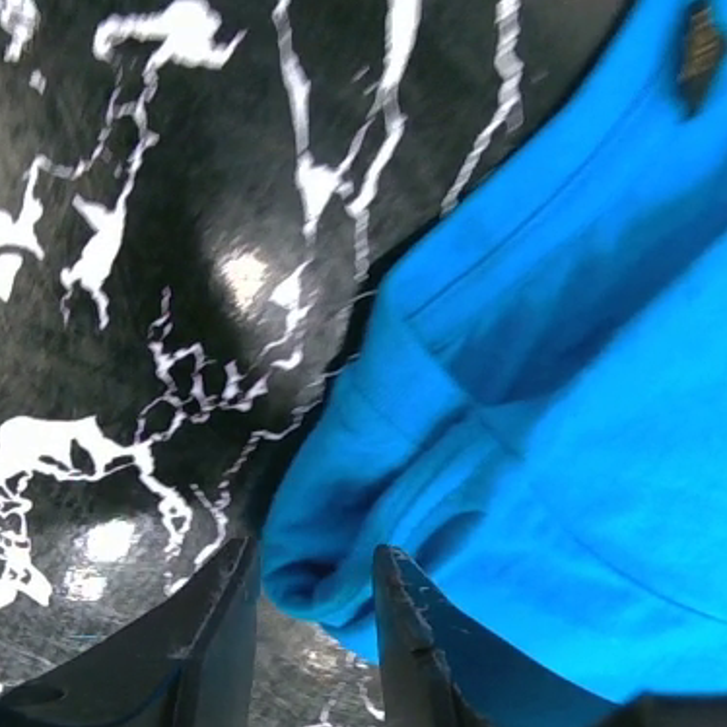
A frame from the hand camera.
How much does the wrist need to advance for the fingertips to be even with the blue cloth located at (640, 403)?
4.2 cm.
In this wrist-cam shot, is the blue cloth on the left or the right side of the fingers?
Right.
